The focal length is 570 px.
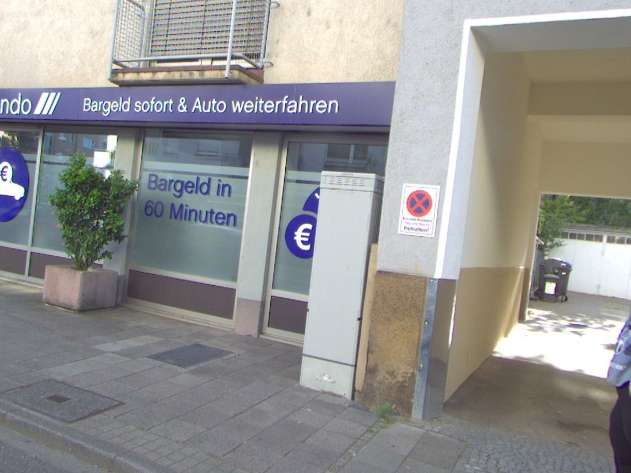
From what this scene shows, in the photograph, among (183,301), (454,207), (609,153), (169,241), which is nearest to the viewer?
(454,207)

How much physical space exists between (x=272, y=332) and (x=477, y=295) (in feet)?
7.85

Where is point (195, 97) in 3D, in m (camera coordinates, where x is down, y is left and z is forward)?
(-1.61, 1.45, 6.78)

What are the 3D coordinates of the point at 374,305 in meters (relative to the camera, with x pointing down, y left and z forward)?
(0.56, -0.49, 4.81)

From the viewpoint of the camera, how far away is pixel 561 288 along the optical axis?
20.6 m

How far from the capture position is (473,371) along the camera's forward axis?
6.80 meters

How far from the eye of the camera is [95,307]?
7.13m

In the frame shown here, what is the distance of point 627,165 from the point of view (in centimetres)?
1337

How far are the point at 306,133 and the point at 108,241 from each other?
9.70 feet

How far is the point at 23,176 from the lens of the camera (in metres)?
8.76

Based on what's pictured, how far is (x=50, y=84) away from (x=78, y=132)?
3.40 ft

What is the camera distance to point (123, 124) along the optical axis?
7559 mm

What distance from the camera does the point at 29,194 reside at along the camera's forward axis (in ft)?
28.3

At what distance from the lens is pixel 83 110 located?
7.54m

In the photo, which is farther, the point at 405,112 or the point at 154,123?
the point at 154,123

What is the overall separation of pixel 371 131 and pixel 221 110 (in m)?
1.79

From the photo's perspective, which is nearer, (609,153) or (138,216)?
(138,216)

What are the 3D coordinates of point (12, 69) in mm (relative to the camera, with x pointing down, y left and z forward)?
(-2591, 4892, 8838)

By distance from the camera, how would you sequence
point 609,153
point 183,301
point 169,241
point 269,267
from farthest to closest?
point 609,153 → point 169,241 → point 183,301 → point 269,267

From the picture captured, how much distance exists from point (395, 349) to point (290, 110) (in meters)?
2.89

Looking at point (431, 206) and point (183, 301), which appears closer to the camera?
point (431, 206)

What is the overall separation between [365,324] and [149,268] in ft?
12.8

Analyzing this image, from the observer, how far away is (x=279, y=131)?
6787 mm
